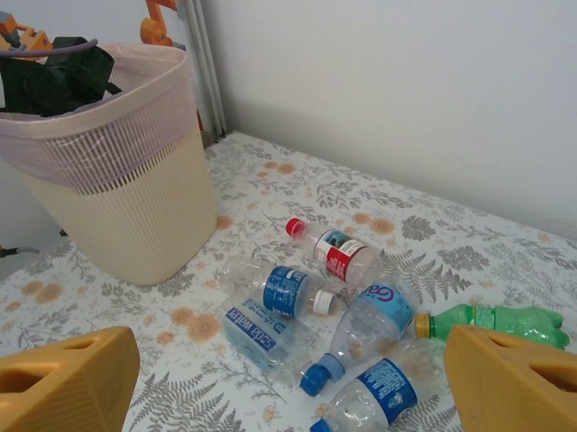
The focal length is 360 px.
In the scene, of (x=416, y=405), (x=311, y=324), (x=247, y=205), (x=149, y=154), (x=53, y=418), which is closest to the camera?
(x=53, y=418)

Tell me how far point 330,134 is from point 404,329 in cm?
49.7

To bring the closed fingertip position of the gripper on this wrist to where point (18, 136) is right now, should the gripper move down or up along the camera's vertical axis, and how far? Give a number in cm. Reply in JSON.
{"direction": "up", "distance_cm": 11.7}

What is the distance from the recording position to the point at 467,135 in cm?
62.0

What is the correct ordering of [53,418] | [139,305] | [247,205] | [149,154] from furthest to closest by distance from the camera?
[247,205]
[139,305]
[149,154]
[53,418]

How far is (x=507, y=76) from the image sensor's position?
20.99 inches

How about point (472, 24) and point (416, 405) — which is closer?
point (416, 405)

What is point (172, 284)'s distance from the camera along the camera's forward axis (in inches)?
22.42

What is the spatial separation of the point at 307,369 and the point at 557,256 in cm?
42.4

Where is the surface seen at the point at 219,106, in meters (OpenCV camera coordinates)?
(-0.185, -0.288, 0.938)

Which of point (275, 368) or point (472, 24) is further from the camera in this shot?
point (472, 24)

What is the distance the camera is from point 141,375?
18.11 inches

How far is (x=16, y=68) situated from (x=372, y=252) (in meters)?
0.481

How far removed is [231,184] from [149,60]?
29.7 cm

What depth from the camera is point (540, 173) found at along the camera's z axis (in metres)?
0.581

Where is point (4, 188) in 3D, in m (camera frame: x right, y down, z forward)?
(-0.512, -0.048, 0.633)

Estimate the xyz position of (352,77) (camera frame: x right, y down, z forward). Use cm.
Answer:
(12.3, -27.1, 69.6)

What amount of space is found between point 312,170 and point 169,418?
0.528 meters

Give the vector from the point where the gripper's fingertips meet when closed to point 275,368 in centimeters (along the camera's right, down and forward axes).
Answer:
(-1.9, 16.2, 35.9)

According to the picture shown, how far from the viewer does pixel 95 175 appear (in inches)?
16.26

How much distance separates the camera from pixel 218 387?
44.0cm

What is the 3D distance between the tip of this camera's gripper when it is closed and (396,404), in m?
0.333

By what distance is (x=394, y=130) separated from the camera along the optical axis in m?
0.706

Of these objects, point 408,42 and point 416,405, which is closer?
point 416,405

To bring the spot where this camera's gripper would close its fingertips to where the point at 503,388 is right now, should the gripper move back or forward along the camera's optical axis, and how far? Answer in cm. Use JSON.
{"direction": "back", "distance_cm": 2.4}

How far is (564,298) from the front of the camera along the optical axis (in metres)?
0.491

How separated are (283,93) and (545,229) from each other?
602 mm
